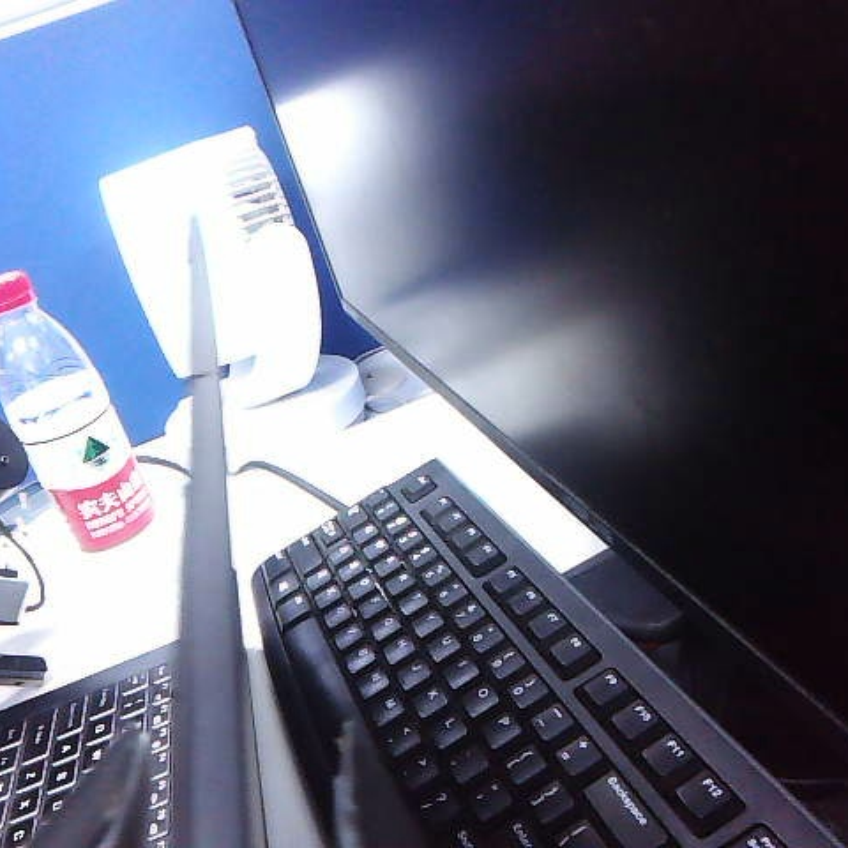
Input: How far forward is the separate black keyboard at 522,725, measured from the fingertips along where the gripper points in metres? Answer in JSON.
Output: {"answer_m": 0.149}
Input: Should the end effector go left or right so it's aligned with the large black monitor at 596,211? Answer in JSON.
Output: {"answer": "right"}
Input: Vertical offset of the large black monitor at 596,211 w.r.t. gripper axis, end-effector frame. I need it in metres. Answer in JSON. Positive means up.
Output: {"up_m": 0.028}
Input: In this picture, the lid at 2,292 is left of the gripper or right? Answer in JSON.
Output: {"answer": "left"}
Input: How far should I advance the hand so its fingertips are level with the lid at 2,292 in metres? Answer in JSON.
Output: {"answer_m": 0.386}
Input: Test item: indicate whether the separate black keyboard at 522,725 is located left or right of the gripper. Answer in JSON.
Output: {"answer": "right"}
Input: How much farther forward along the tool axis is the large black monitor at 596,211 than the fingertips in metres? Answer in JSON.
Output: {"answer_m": 0.116}
